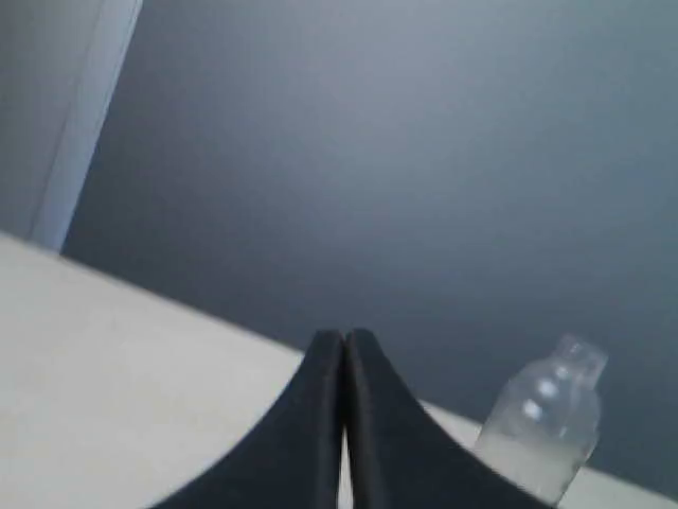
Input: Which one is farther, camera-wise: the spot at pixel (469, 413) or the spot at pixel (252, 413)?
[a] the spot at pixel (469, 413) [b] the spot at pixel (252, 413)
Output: a
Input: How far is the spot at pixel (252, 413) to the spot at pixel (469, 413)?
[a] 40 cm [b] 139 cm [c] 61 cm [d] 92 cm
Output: c
